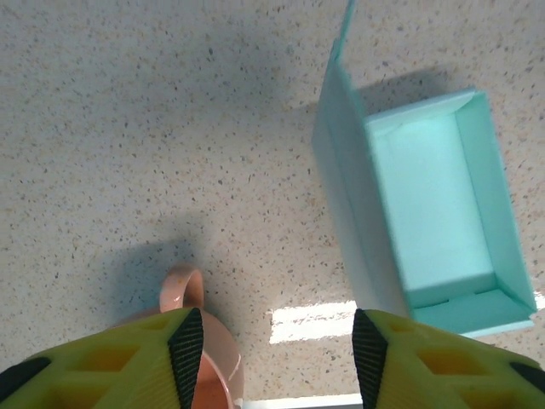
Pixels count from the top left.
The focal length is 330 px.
The box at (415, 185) is on the left or the right of the end effector?
Answer: Right
The box — how far ahead of the fingertips along the approach axis?
Answer: About 16.2 cm
